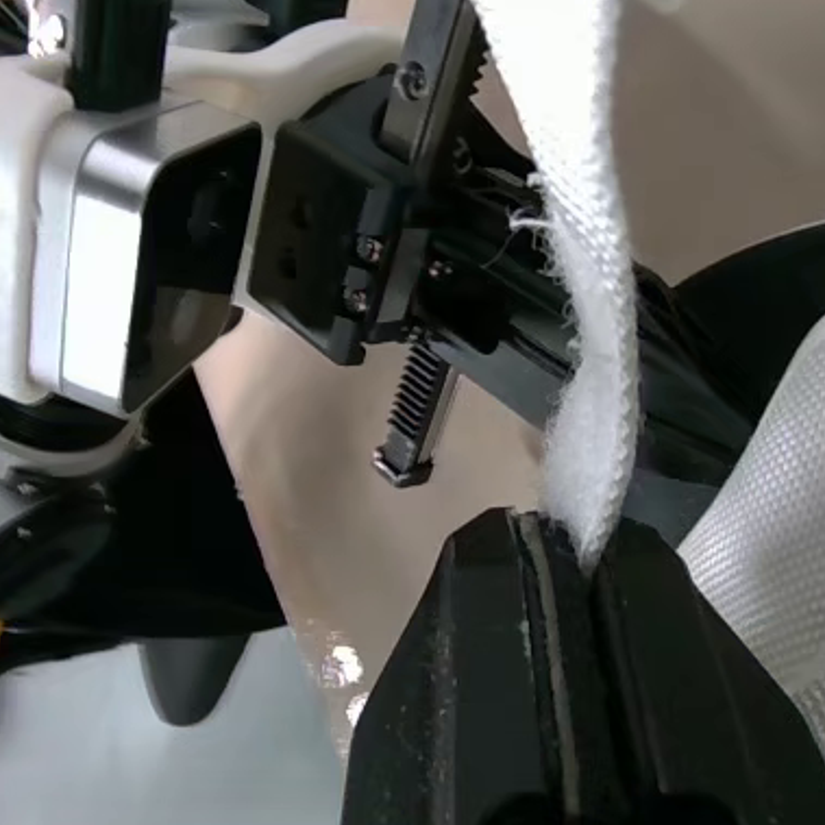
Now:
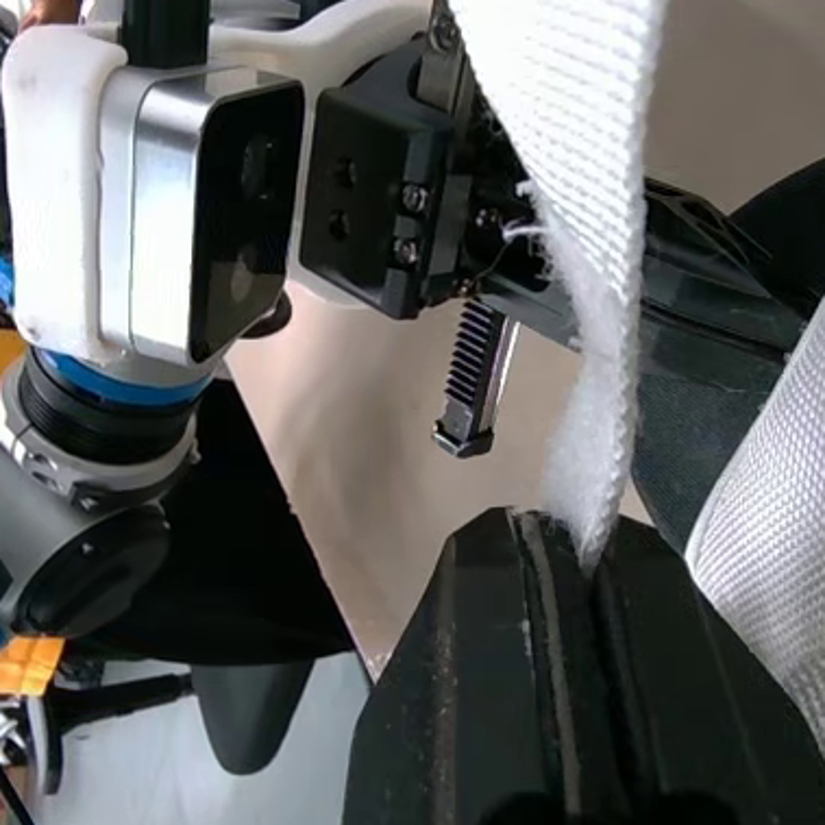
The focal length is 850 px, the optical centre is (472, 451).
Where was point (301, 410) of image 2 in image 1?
[253, 401]
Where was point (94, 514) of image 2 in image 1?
[32, 499]
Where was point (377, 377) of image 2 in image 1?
[332, 378]
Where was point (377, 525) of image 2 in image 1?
[323, 526]
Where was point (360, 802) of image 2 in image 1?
on the gripper
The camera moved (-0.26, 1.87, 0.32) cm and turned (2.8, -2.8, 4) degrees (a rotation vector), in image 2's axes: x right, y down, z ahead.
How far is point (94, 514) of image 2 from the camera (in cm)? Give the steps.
Match in image 1: (32, 499)
Lens distortion: small
Without the rotation = (32, 499) rotated by (-2.8, 2.8, -4) degrees = (87, 568)
Disparity in y = 568 - 514 = 54 px
Pixels from centre = 568 - 451 = 117 px
Depth = (focal length * move down - pixels from centre * move ahead) / disparity = (850 * 1.87 - 117 * 0.32) / 54 = (1589.5 - 37.44) / 54 = 1552.06 / 54 = 28.7 cm
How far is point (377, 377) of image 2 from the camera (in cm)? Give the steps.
Match in image 1: (332, 378)
Lens distortion: small
Without the rotation = (332, 378) rotated by (-2.8, 2.8, -4) degrees = (371, 428)
Disparity in y = 428 - 377 = 51 px
Pixels from centre = 428 - 451 = -23 px
Depth = (focal length * move down - pixels from centre * move ahead) / disparity = (850 * 1.87 - (-23) * 0.32) / 51 = (1589.5 - (-7.36)) / 51 = 1596.86 / 51 = 31.3 cm
